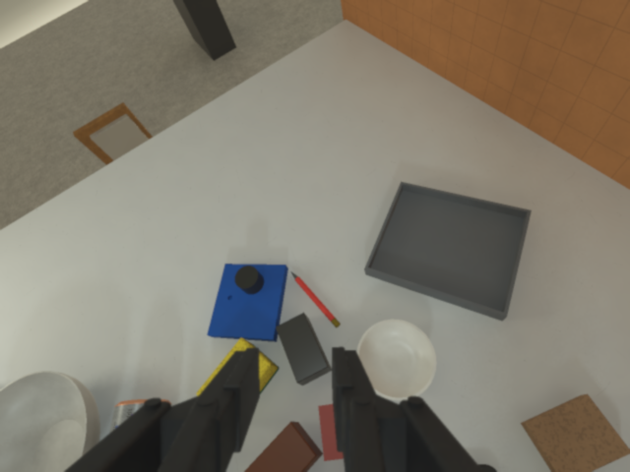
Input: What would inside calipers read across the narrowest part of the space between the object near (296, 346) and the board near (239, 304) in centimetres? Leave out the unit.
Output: 0.5
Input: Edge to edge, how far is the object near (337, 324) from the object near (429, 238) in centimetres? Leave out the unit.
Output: 7.3
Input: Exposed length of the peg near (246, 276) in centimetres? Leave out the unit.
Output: 2.5
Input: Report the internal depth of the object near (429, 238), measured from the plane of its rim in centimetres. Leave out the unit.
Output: 1.6
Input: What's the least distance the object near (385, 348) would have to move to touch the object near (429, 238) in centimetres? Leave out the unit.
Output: 5.0
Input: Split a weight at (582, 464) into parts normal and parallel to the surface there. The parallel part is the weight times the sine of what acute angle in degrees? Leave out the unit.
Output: 0
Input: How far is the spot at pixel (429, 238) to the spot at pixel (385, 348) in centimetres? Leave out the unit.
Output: 17.0
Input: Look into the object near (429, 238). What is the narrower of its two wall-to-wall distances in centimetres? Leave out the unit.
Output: 14.9
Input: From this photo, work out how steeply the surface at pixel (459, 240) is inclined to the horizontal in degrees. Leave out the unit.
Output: 0
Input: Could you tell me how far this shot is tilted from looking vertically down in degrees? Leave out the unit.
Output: 32
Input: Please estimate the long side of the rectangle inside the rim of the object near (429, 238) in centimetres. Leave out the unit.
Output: 17.3
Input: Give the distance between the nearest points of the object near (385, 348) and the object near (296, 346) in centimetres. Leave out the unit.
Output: 3.5
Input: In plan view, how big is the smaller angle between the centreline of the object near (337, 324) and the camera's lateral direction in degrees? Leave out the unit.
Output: 51
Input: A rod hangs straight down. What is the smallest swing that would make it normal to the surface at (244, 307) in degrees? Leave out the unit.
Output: 0
